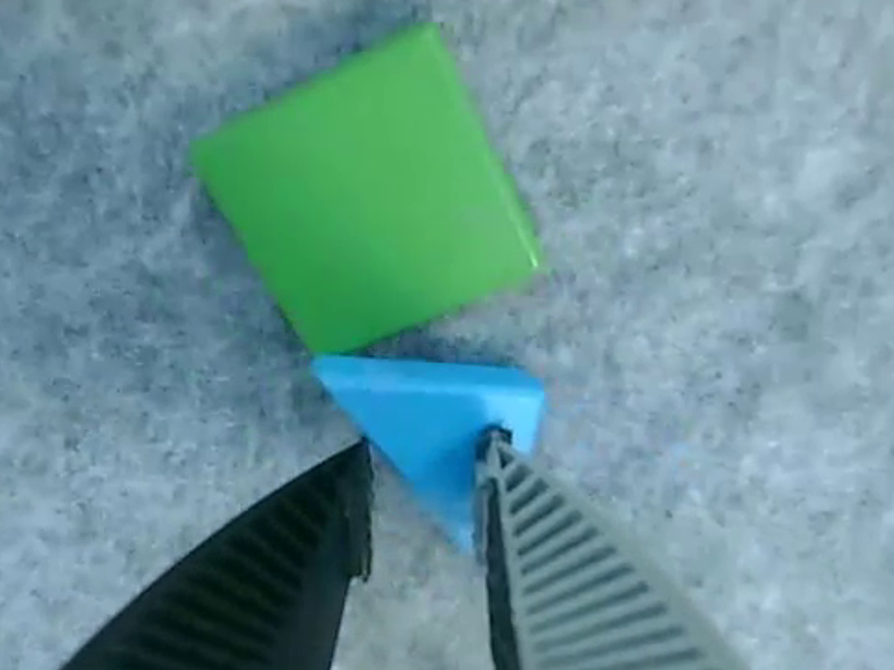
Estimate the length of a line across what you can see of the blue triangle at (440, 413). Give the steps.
Real size ≈ 2.1 cm
Endpoints: (387, 458), (496, 366)
Apparent size = √((496 − 387)² + (458 − 366)²) = 143 px
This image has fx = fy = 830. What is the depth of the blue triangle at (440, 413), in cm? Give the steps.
Depth = focal length × real size / apparent size = 830 × 2.1 / 143 = 12.2 cm
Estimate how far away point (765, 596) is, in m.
0.140
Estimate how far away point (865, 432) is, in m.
0.127
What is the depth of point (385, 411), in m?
0.120
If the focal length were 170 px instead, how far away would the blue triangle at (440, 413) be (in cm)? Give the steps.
Depth = focal length × real size / apparent size = 170 × 2.1 / 143 = 2.5 cm
